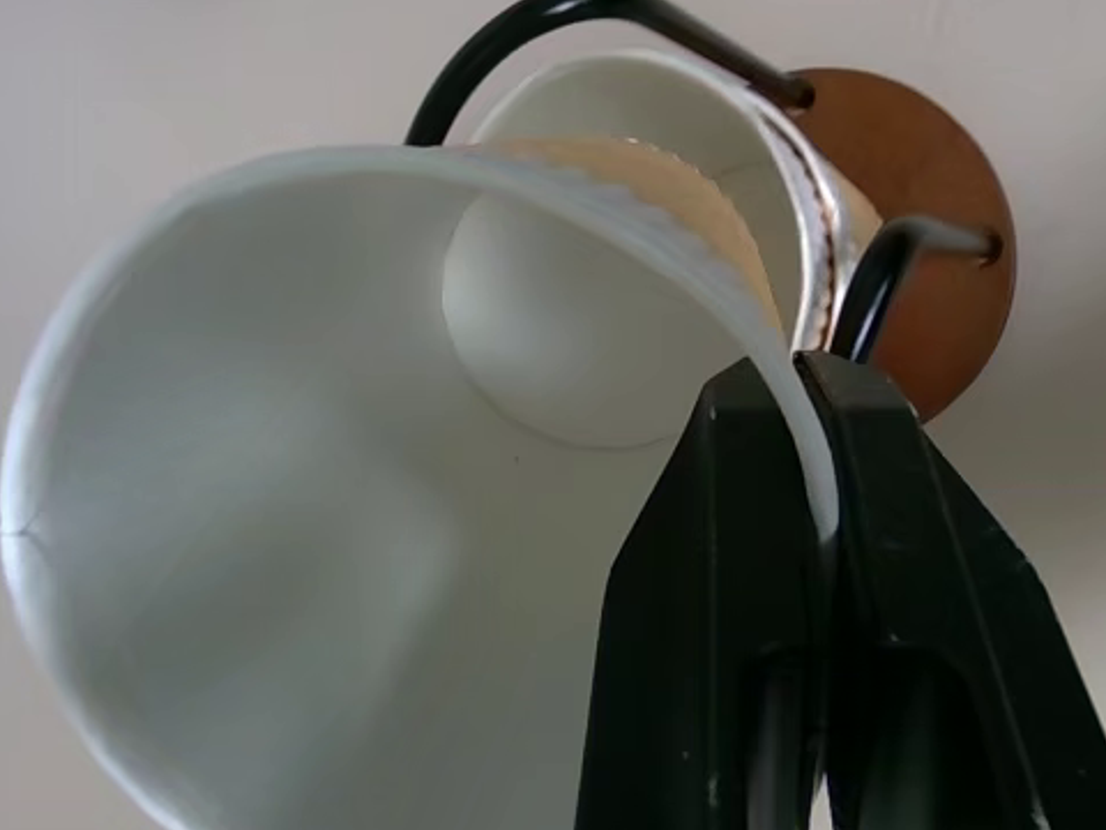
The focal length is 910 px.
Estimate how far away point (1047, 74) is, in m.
0.224
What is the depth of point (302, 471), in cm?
10.5
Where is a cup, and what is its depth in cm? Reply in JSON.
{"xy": [344, 429], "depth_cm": 11.6}
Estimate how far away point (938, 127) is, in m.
0.234
